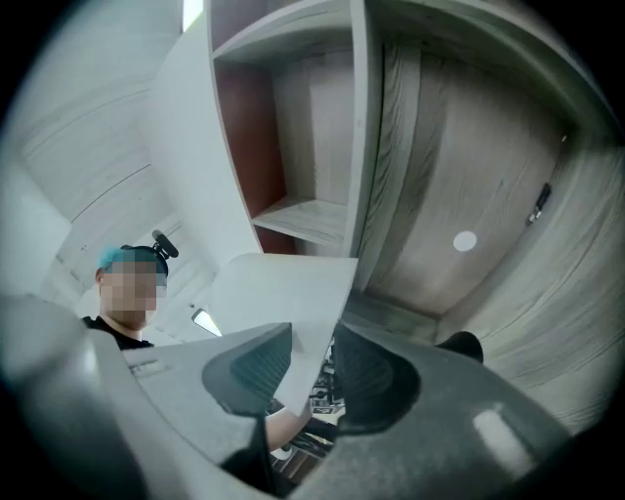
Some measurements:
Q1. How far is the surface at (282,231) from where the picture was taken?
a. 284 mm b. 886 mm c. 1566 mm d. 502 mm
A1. a

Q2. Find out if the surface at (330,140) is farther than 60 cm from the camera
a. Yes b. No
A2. b

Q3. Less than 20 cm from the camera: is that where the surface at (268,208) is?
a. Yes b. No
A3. b

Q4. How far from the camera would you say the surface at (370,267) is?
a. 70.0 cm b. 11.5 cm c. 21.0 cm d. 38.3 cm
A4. d

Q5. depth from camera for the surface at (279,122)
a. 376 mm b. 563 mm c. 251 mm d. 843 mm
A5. c

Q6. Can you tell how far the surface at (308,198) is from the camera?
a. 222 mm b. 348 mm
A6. b

